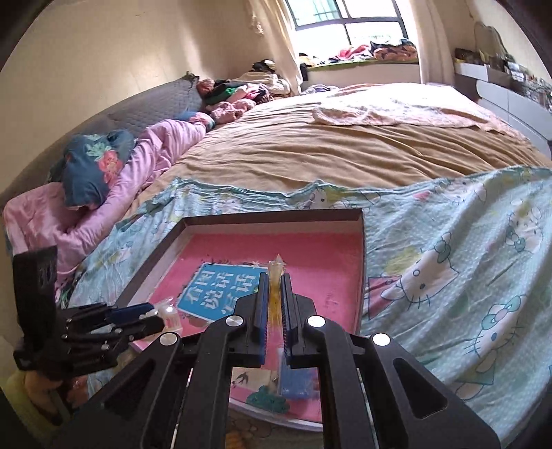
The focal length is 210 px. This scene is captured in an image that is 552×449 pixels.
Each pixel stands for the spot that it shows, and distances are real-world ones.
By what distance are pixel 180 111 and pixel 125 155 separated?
1.227 meters

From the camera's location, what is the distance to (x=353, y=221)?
24.2 cm

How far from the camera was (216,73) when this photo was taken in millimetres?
2121

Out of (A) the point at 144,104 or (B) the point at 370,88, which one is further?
(A) the point at 144,104

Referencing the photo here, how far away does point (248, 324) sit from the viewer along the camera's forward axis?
7.7cm

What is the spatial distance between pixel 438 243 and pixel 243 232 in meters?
0.263

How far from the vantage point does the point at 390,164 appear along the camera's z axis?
0.345 meters

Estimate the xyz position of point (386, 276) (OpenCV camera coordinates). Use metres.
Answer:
(0.116, 0.050, 0.191)

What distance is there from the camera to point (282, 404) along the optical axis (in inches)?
5.09

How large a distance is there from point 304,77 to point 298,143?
7.425 feet

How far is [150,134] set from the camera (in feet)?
2.682

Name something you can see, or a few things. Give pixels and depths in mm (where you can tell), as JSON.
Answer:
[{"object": "pink quilt", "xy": [114, 193], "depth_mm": 593}, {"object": "window", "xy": [348, 20]}]

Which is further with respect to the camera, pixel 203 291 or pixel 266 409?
pixel 203 291

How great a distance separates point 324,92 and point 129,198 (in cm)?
135.8

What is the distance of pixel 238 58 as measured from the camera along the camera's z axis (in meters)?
2.128

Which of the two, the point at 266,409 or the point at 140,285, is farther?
the point at 140,285

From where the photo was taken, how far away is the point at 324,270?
227 millimetres

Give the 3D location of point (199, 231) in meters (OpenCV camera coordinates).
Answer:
(-0.131, 0.006, 0.356)
